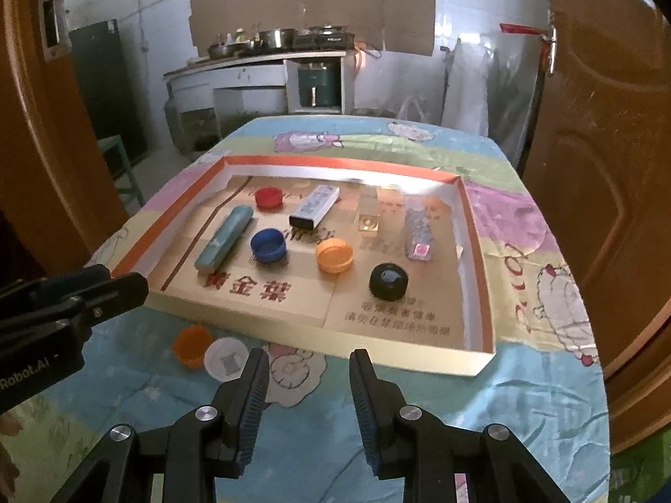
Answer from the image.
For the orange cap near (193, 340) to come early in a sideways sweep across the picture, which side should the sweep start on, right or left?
left
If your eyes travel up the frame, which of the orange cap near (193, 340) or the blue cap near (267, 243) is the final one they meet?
the blue cap
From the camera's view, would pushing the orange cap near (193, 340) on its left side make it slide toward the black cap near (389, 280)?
yes
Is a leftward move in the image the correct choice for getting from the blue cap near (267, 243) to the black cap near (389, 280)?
no
